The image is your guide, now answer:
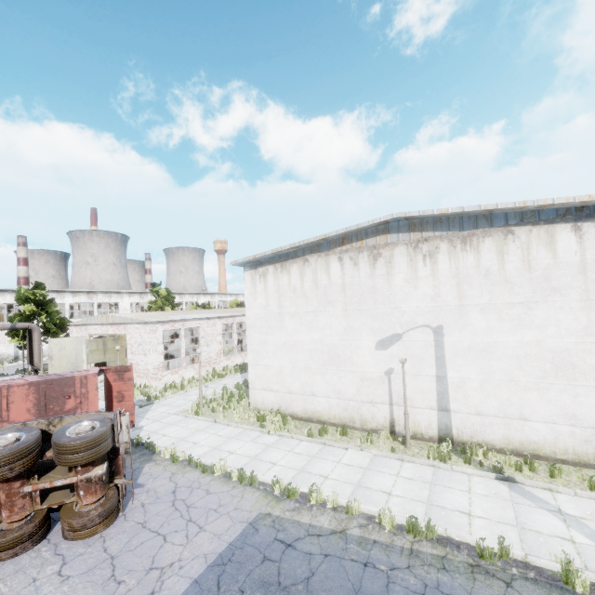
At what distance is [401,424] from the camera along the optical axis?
39.8 feet

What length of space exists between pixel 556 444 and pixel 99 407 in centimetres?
2236

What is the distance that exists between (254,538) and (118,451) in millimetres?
4506

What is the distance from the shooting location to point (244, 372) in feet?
85.4

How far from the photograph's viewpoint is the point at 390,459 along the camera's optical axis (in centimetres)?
1048

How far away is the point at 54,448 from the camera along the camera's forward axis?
7.18 meters

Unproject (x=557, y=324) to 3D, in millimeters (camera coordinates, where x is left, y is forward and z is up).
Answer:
(-8475, 9703, -895)

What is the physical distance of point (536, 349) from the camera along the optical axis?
9.96m

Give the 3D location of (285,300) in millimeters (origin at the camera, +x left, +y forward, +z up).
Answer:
(580, 14852, -162)

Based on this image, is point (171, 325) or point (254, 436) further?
point (171, 325)

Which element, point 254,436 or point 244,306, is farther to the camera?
point 244,306

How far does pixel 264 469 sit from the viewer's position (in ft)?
33.8

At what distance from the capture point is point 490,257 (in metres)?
10.6

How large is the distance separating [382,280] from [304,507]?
849cm

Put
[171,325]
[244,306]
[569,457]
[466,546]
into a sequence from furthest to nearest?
[244,306] > [171,325] > [569,457] > [466,546]

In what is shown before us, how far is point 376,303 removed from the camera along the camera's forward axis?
496 inches

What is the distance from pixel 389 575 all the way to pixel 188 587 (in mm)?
4079

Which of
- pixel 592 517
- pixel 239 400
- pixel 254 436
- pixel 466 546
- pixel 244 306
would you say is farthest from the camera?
pixel 244 306

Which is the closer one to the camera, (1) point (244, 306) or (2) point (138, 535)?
(2) point (138, 535)

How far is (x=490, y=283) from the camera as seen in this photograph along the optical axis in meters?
10.6

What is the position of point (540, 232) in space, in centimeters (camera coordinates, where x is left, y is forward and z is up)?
(-810, 991, 215)

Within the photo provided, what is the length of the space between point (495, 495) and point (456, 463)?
174cm

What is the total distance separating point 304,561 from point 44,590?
5.38m
